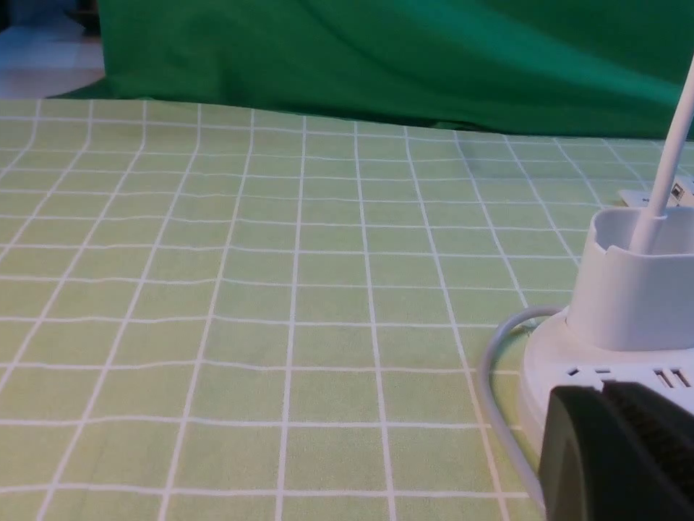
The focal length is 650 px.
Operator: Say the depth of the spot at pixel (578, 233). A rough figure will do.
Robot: About 450 millimetres.
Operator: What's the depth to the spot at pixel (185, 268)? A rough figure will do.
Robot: About 413 millimetres.
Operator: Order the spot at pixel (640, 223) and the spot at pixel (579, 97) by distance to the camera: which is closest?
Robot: The spot at pixel (640, 223).
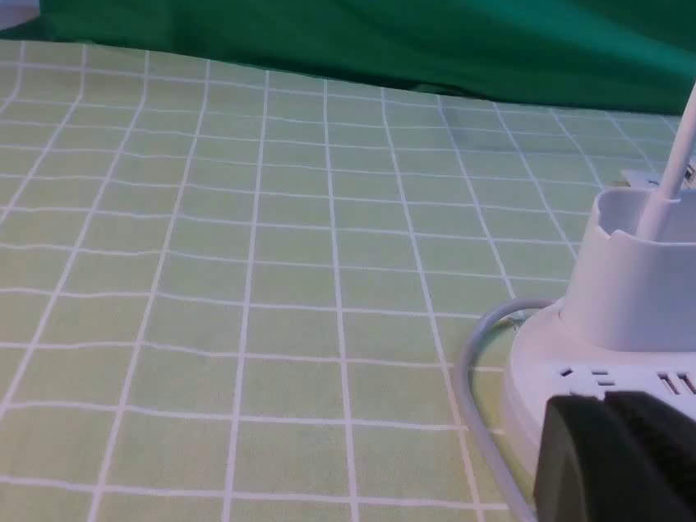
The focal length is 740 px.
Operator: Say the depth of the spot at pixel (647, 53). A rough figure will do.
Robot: About 578 millimetres.
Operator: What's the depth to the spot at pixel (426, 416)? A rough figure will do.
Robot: About 320 millimetres.
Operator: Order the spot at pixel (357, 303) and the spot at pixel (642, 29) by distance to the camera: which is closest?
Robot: The spot at pixel (357, 303).
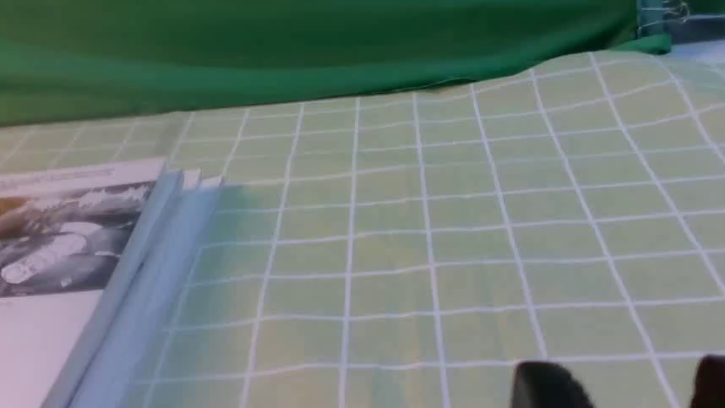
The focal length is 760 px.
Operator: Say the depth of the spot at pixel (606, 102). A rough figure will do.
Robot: About 516 millimetres.
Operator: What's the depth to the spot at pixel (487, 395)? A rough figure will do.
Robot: About 307 millimetres.
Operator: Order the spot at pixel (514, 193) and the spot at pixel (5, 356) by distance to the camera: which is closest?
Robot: The spot at pixel (5, 356).
